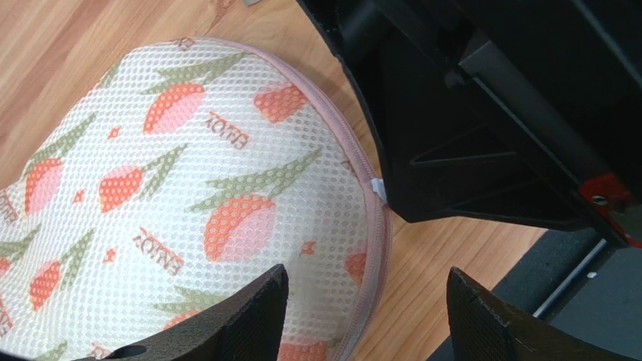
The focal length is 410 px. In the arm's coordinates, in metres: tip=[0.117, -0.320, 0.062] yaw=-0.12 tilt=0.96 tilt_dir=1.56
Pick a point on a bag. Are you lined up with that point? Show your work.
Bag: pixel (176, 194)
Where the gripper would land, going straight down: (368, 278)
Error right in the image: about -0.073 m
Error up in the image: about 0.031 m
Image right, in the arm's axes = (cos(yaw), sin(yaw)) = (cos(-0.12), sin(-0.12)) = (0.993, -0.120)
Image up, in the arm's axes = (-sin(yaw), cos(yaw)) = (0.120, 0.993)
Move = error right * image right + error up * image up = -0.073 * (0.993, -0.120) + 0.031 * (0.120, 0.993) = (-0.069, 0.040) m
Goal = tip + move = (0.117, -0.320) + (-0.069, 0.040) = (0.048, -0.280) m
Length of the move = sqrt((-0.069)^2 + 0.040^2) = 0.080 m
Lined up (within 0.02 m)? 0.080 >= 0.02, so no
